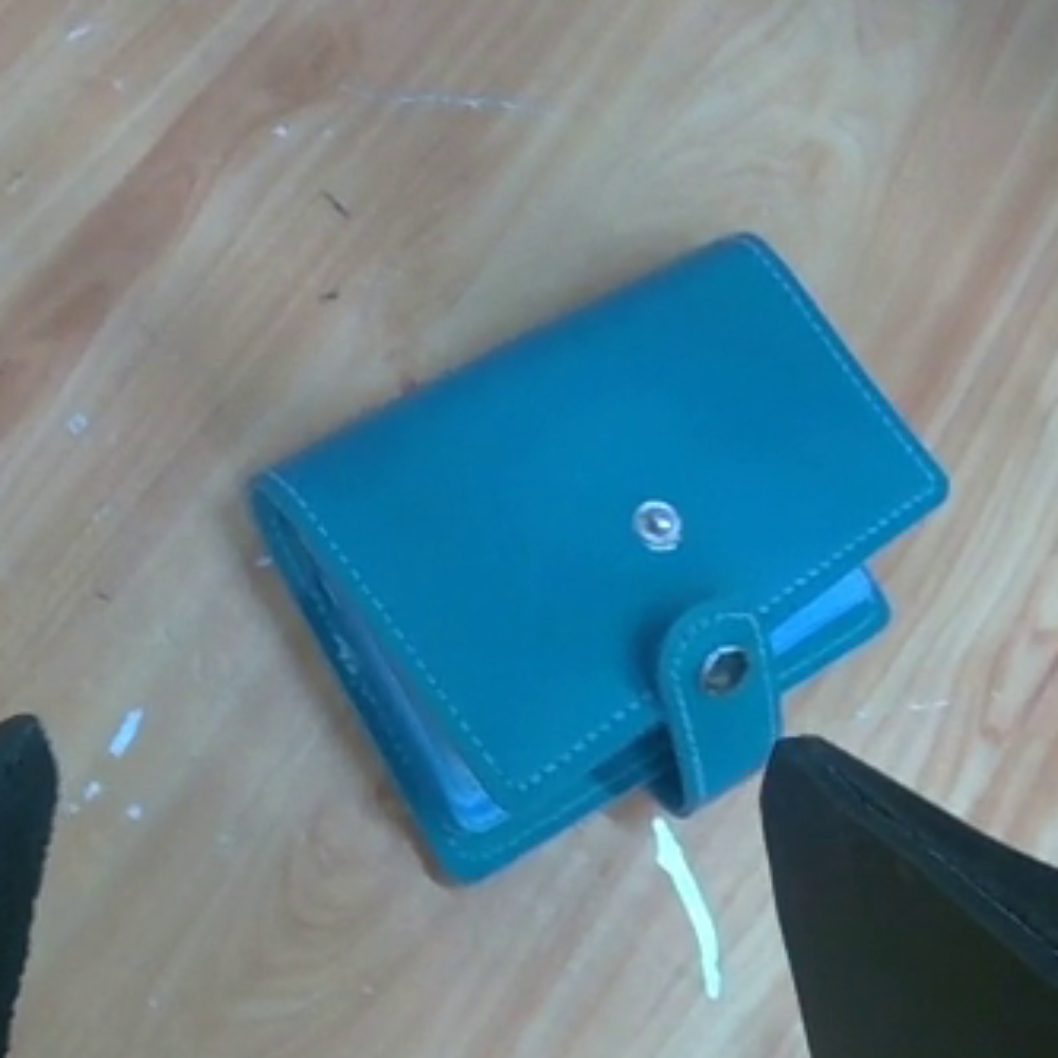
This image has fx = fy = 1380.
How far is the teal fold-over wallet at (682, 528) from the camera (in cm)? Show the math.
True size ≈ 10.9 cm
Edges: (356, 707), (894, 413)
Apparent size = √((894 - 356)² + (707 - 413)²) = 613 px
Depth = focal length · true size / apparent size = 1380 · 10.9 / 613 = 24.5 cm
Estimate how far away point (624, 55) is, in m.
0.282
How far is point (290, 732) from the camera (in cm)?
23.8
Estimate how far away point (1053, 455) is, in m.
0.292
